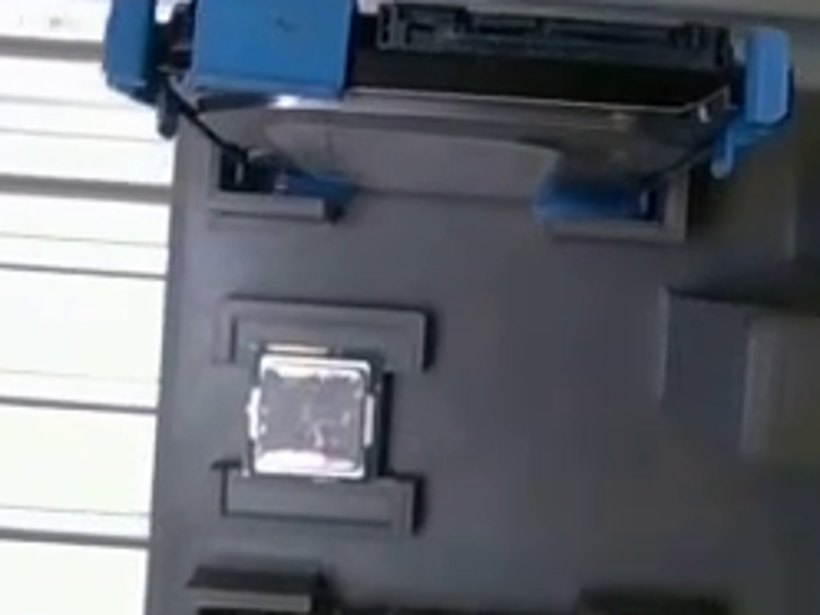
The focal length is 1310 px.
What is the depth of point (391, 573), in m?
0.37
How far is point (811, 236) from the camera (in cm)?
35.2
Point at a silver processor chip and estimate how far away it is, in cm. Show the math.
Location: (309, 401)
Opposite edges: (249, 414), (375, 414)
Apparent size = 375 - 249 = 126 px
Real size ≈ 3.5 cm
Depth = focal length * real size / apparent size = 1310 * 3.5 / 126 = 36.4 cm
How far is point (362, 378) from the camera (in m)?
0.36
